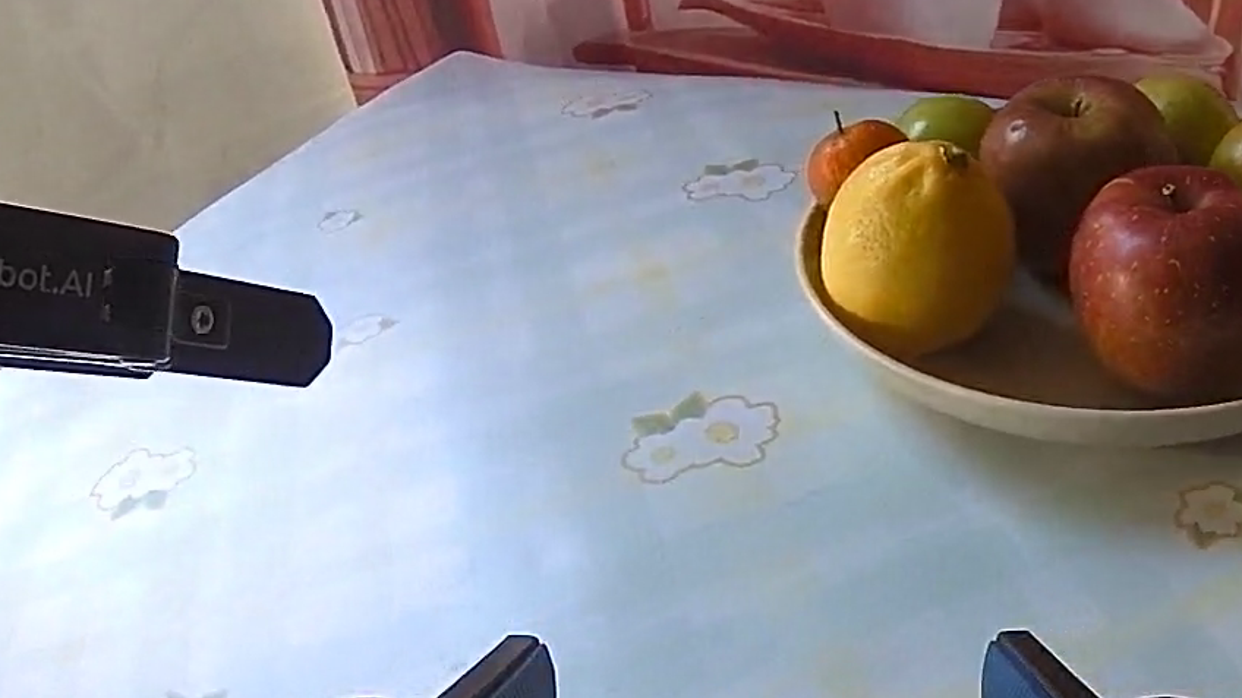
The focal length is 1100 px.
Which should a helper touch first if told to work through the objects from left to right in this photo, the red apple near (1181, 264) or the lemon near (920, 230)? Answer: The lemon
Does the red apple appear somewhere other than left of the photo's centre? Answer: Yes
Where should a robot be, right or left of the lemon, to push it away from the side edge of the picture it's nearest? Answer: Right
